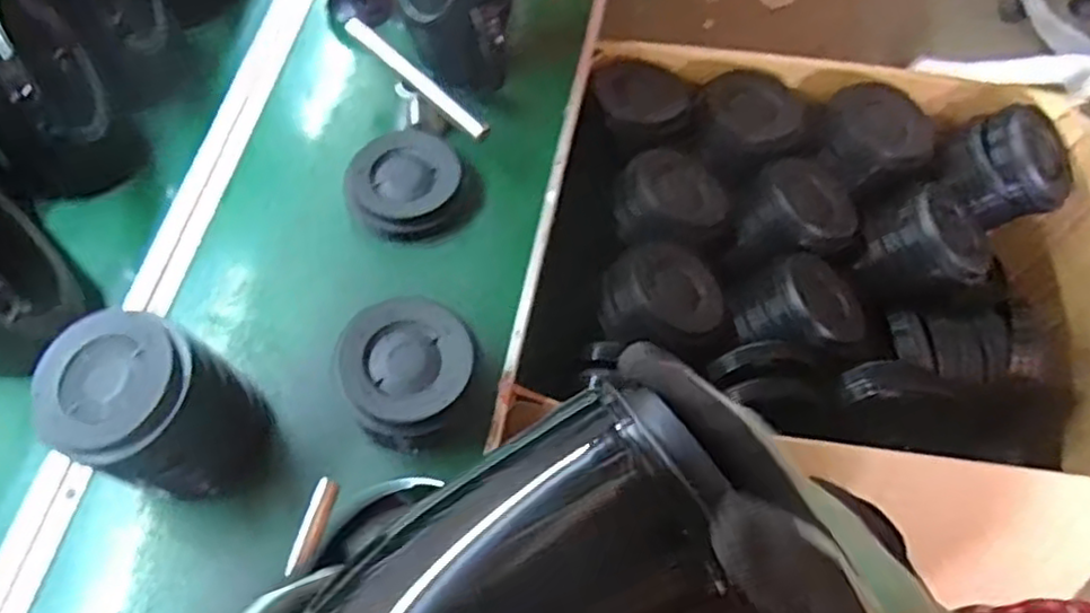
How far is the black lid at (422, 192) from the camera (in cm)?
73.6
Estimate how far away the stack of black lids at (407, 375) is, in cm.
62.5
